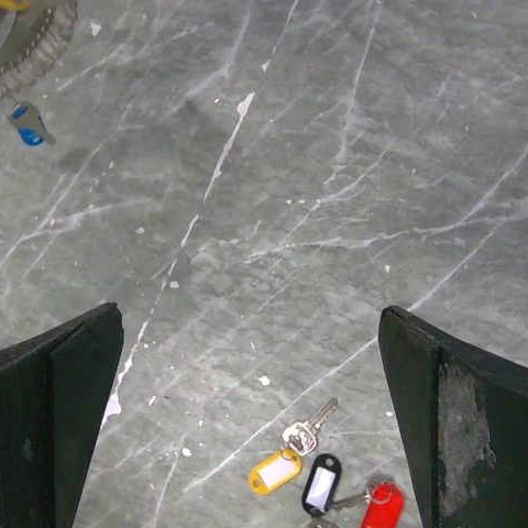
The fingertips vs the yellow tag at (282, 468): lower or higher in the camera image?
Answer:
Higher
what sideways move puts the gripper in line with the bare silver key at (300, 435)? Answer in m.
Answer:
Right by 0.030 metres
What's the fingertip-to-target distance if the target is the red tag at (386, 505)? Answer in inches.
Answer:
Approx. 9.8 inches
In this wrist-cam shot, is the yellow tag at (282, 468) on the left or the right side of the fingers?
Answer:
Right
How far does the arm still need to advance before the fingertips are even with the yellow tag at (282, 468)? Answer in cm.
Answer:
Approx. 0.8 centimetres
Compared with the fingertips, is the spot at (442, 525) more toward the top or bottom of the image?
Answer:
Bottom
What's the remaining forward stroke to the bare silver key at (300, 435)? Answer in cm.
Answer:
Approx. 2.8 centimetres
